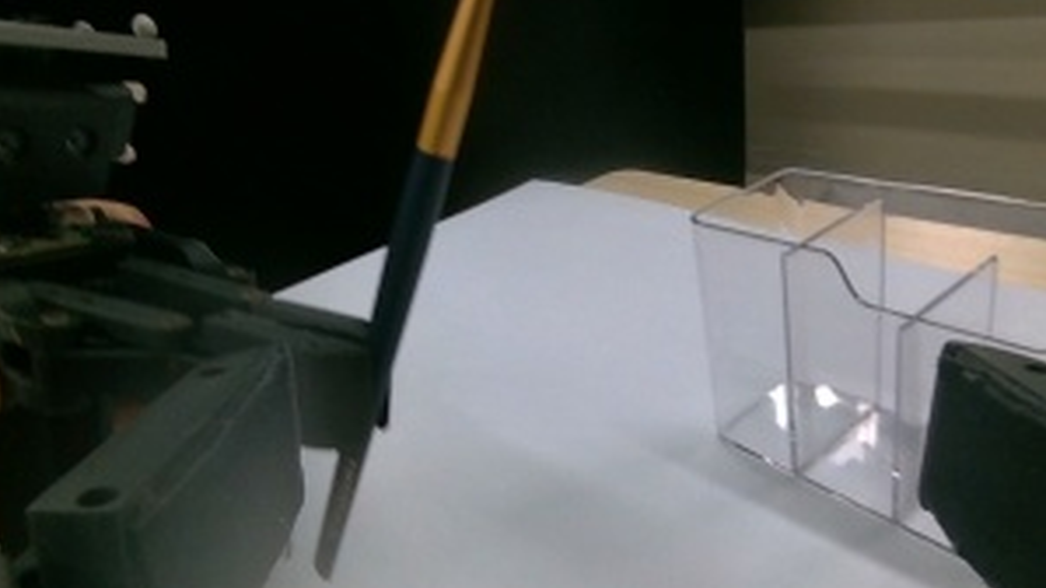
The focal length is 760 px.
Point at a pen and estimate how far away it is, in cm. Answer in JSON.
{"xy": [453, 89], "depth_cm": 14.4}
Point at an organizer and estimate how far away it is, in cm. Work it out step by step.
Location: (967, 253)
Opposite edges: (879, 513), (928, 188)
Apparent span = sqrt((928 - 879)**2 + (513 - 188)**2) = 329 px
Physical span ~ 11.6 cm
Distance from the camera = focal length * physical span / apparent span = 760 * 11.6 / 329 = 26.8 cm
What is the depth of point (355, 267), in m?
0.588
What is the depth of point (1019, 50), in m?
1.290
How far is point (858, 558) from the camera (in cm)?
25.9
